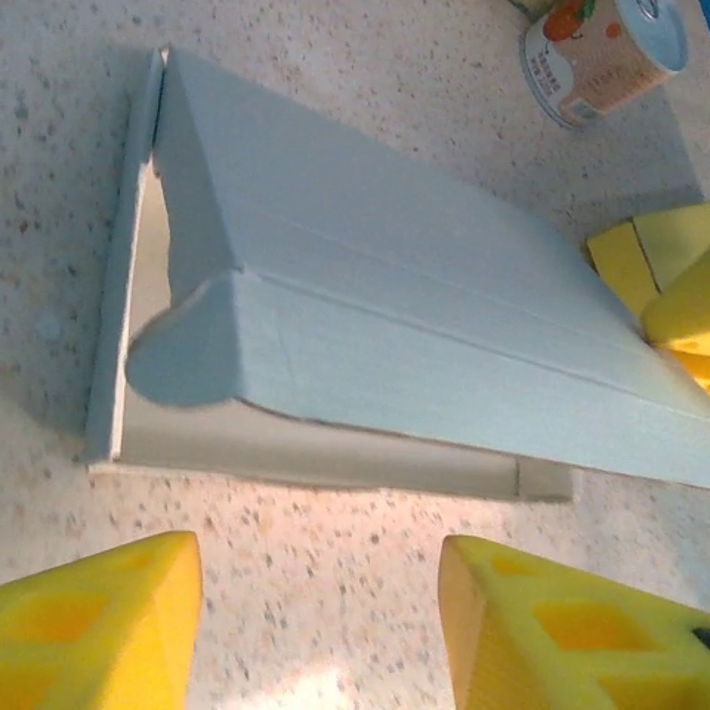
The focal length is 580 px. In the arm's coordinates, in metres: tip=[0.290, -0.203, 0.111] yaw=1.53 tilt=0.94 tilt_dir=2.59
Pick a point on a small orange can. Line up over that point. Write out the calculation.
Small orange can: pixel (596, 52)
Where the gripper would land: (135, 550)
Offset right in the image ≈ 0.219 m
Offset up in the image ≈ 0.268 m
Image right, in the arm's axes = (cos(yaw), sin(yaw)) = (cos(1.53), sin(1.53)) = (0.041, 0.999)
Image up, in the arm's axes = (-sin(yaw), cos(yaw)) = (-0.999, 0.041)
Move = offset right × image right + offset up × image up = 0.219 × (0.041, 0.999) + 0.268 × (-0.999, 0.041) = (-0.259, 0.230) m
Target = tip + move = (0.290, -0.203) + (-0.259, 0.230) = (0.031, 0.027) m
Distance to move = √((-0.259)² + 0.230²) = 0.346 m
Lined up before moving (within 0.02 m)? 0.346 ≥ 0.02, so no
